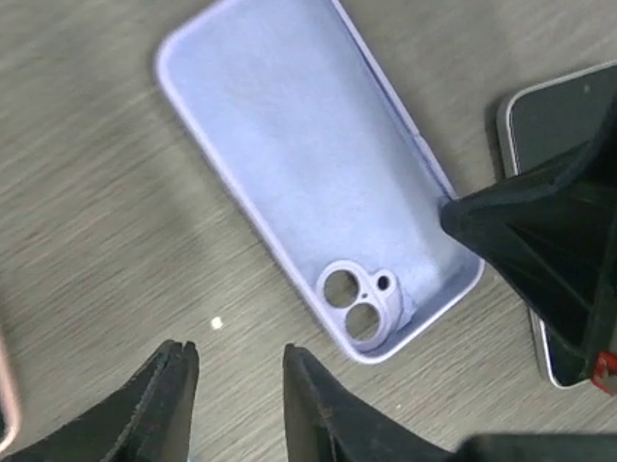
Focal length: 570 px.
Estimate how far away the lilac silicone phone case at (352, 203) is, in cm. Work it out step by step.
Physical size ≈ 15.9 cm
Edges: (221, 0), (429, 322)
Size in the image = sqrt((429 - 221)^2 + (322 - 0)^2) = 383 px
Depth = focal length * physical size / size in the image = 570 * 15.9 / 383 = 23.7 cm
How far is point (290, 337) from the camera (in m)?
0.25
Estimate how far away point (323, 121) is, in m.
0.23
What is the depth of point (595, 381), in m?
0.18
